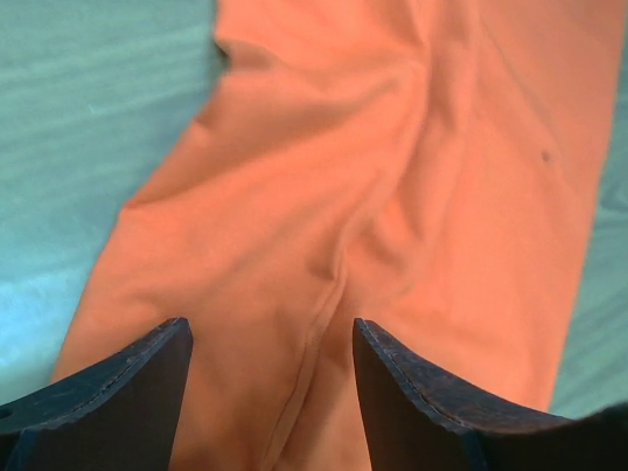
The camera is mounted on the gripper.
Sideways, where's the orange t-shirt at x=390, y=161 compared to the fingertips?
Right by 4.6 cm
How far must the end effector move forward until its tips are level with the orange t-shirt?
6.6 cm
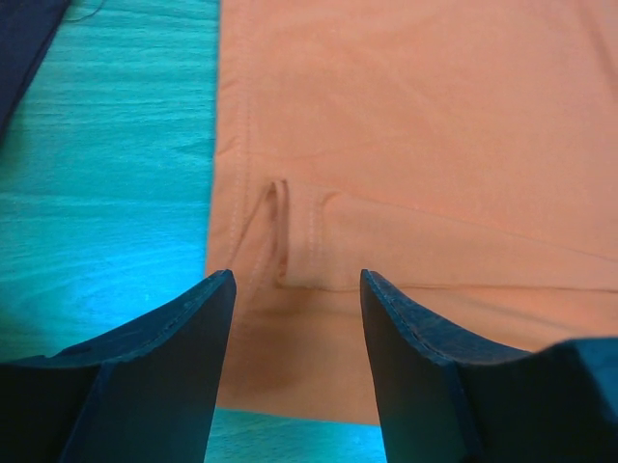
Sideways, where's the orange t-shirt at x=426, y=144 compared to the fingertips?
Right by 7.1 cm
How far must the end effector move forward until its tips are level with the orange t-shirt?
9.4 cm
